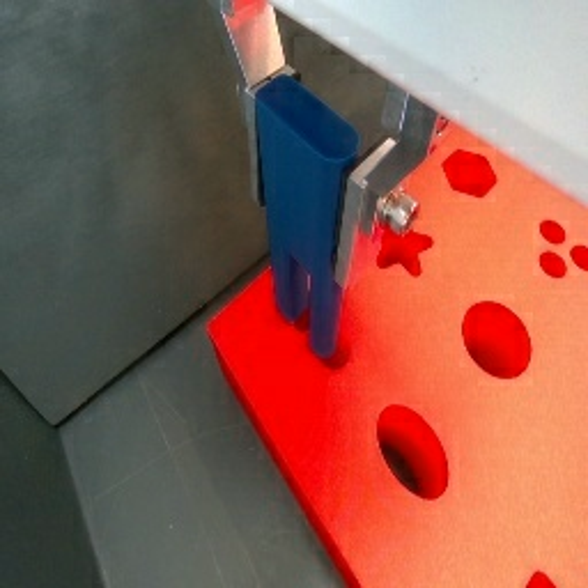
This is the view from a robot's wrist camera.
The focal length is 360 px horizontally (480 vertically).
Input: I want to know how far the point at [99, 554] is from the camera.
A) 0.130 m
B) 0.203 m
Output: B
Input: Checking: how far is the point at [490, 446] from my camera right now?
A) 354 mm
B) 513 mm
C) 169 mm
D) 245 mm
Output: C
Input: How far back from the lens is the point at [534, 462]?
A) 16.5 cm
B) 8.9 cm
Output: A
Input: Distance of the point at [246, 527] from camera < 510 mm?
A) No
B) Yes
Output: B
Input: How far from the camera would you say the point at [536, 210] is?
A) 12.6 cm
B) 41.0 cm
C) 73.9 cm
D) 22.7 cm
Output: D
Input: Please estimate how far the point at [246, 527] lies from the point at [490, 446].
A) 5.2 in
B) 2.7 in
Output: A
